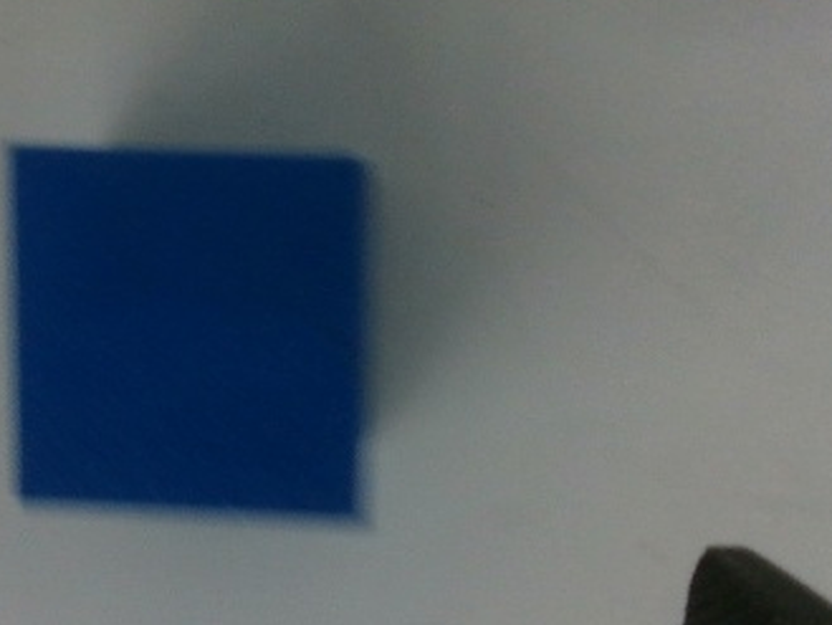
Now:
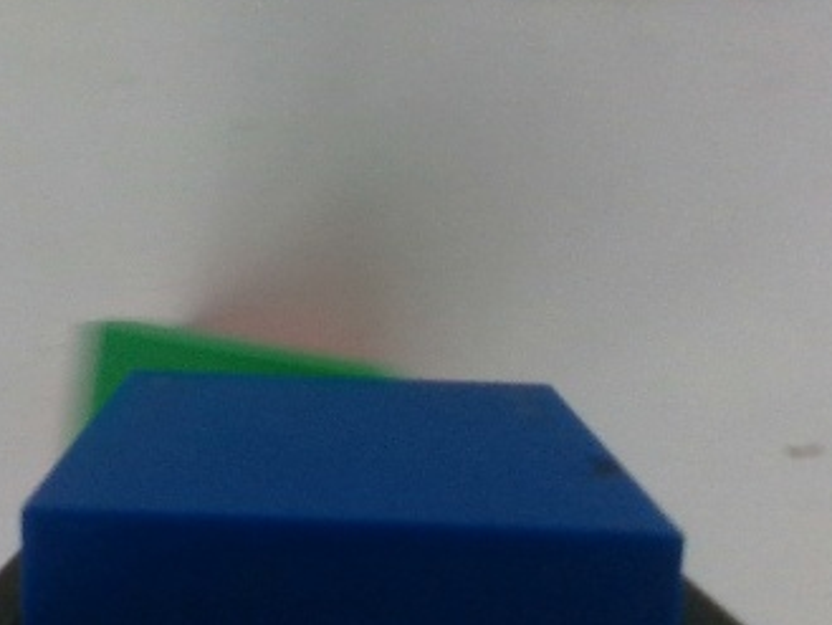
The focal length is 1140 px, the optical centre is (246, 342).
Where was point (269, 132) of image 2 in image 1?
out of view
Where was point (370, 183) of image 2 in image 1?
out of view
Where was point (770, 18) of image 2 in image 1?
out of view
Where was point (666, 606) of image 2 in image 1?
on the gripper
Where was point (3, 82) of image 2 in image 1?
out of view
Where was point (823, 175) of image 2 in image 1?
out of view
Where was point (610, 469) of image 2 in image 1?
on the gripper
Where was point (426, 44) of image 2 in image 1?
out of view
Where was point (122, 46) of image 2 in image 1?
out of view
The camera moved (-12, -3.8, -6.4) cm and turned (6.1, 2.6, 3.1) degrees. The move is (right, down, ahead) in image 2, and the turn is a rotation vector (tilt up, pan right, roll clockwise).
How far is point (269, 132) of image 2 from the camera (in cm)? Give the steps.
Same point in image 1: out of view, so can't triangulate
Depth by eye ≈ 27.9 cm
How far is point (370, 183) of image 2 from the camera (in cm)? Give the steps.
Same point in image 1: out of view, so can't triangulate
Depth by eye ≈ 27.8 cm
